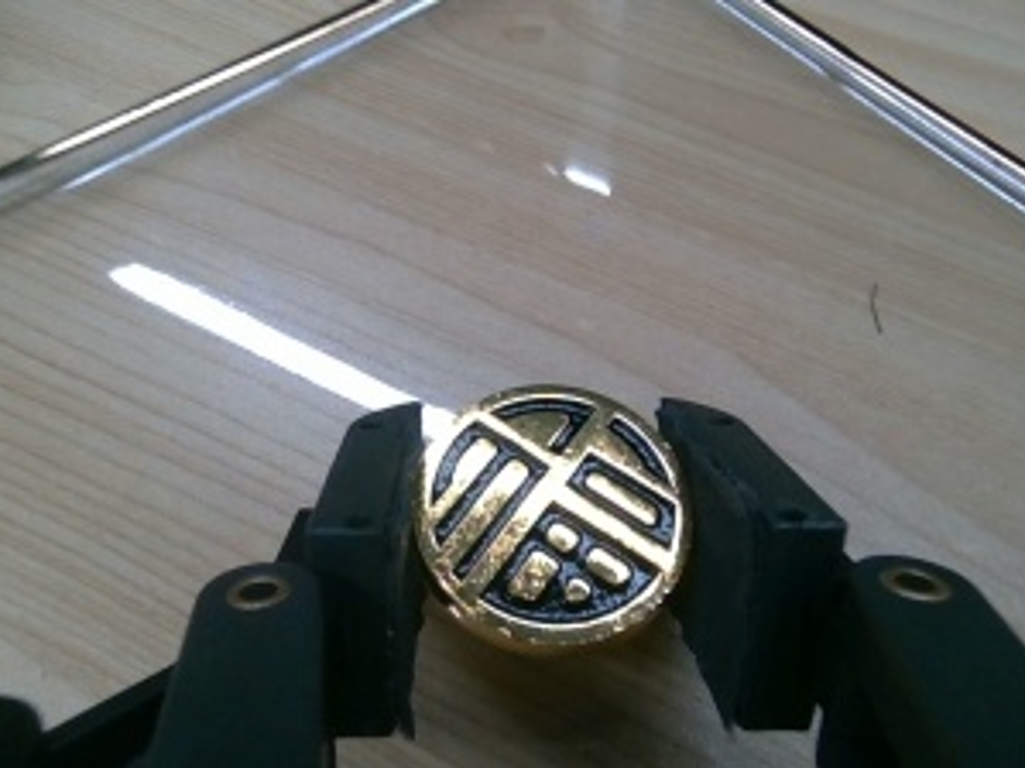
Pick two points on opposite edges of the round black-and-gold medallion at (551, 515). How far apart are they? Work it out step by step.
True span ≈ 2.9 cm
Opposite edges: (551, 389), (551, 649)
Apparent span = 649 − 389 = 260 px
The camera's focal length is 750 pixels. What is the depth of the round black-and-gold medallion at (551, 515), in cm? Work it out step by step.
Distance from the camera = focal length × true span / apparent span = 750 × 2.9 / 260 = 8.4 cm
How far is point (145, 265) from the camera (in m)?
0.14
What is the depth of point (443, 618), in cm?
10.3
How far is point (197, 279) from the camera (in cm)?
14.0
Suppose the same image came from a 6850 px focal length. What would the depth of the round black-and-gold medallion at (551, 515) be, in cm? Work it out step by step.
Distance from the camera = focal length × true span / apparent span = 6850 × 2.9 / 260 = 76.4 cm
